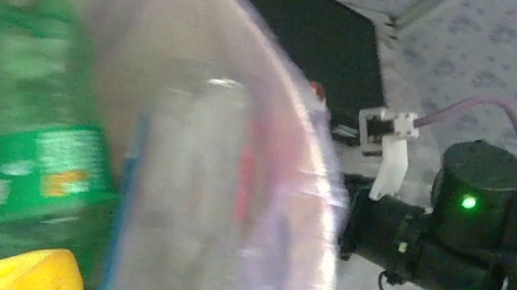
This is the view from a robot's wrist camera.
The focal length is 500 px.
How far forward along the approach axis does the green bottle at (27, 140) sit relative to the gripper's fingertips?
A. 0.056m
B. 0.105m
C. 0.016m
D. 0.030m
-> B
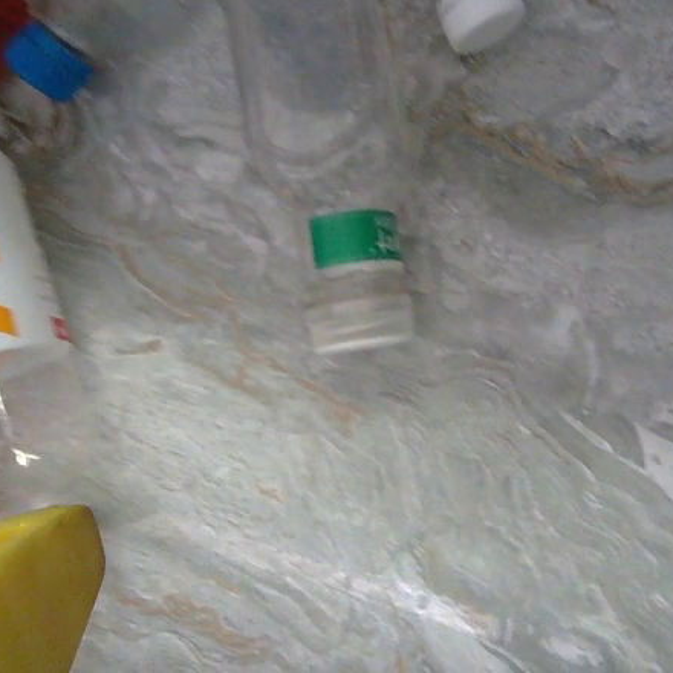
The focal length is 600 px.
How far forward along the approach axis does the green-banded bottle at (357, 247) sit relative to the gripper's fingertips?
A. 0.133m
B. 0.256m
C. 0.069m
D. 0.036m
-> A
